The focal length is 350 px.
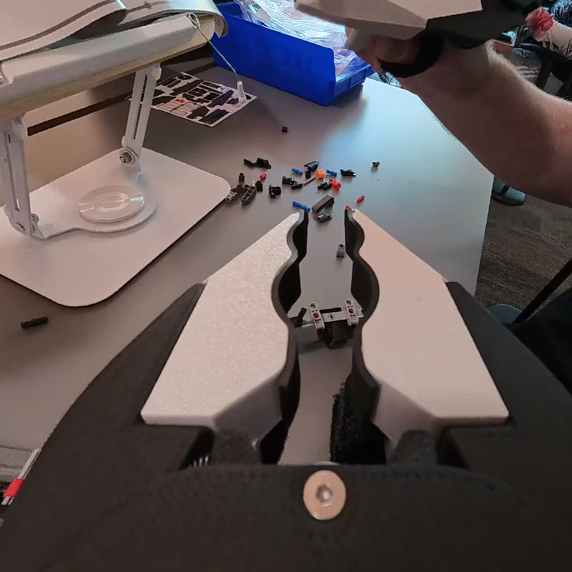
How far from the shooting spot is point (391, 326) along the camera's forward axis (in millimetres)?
80

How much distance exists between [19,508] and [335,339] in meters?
0.250

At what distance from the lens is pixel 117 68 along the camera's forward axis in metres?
0.276

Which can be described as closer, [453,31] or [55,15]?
[453,31]

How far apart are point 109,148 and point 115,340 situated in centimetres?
29.7

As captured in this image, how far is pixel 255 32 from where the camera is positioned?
59.7 centimetres

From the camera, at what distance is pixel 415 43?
0.584 ft

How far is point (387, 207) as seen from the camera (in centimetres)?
44.6

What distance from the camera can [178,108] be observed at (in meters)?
0.569

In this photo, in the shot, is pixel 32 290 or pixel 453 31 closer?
pixel 453 31

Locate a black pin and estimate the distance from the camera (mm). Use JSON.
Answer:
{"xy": [33, 322], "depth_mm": 306}

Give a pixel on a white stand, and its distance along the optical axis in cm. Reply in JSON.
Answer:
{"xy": [89, 239], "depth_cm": 36.8}

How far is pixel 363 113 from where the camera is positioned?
62.9cm

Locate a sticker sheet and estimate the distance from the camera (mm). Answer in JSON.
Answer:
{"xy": [198, 96], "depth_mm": 605}

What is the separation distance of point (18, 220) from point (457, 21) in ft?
1.232

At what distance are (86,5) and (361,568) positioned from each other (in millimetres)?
311

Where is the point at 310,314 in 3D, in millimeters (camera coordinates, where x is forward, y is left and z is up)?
(303, -24, -22)

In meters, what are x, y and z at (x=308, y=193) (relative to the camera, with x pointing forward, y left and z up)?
(0.451, -0.034, 0.123)

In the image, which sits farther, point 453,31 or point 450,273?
point 450,273

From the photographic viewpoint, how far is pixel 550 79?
1610 mm
